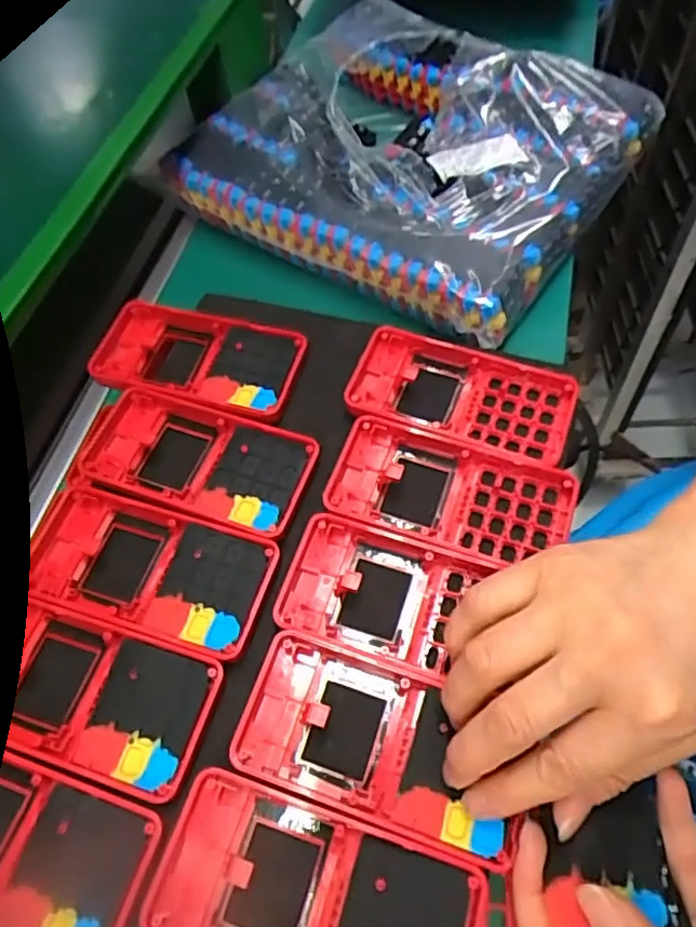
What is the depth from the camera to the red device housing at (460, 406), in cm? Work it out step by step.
Opposite edges: (355, 368), (572, 425)
Real size parallel to the image plane ≈ 12.8 cm
Size in the image = √((572 − 355)² + (425 − 368)²) = 224 px
Focal length ≈ 650 px
Distance = focal length × real size ÷ size in the image = 650 × 12.8 ÷ 224 = 37.1 cm
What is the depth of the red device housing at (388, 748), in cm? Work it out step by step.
Opposite edges: (237, 728), (512, 826)
Real size parallel to the image plane ≈ 12.5 cm
Size in the image = √((512 − 237)² + (826 − 728)²) = 292 px
Distance = focal length × real size ÷ size in the image = 650 × 12.5 ÷ 292 = 27.8 cm
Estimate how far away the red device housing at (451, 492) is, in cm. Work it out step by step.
Opposite edges: (336, 463), (569, 530)
Real size parallel to the image plane ≈ 12.6 cm
Size in the image = √((569 − 336)² + (530 − 463)²) = 242 px
Distance = focal length × real size ÷ size in the image = 650 × 12.6 ÷ 242 = 33.8 cm
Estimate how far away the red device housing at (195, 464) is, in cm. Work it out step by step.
Opposite edges: (93, 425), (302, 493)
Real size parallel to the image plane ≈ 12.2 cm
Size in the image = √((302 − 93)² + (493 − 425)²) = 220 px
Distance = focal length × real size ÷ size in the image = 650 × 12.2 ÷ 220 = 36.0 cm
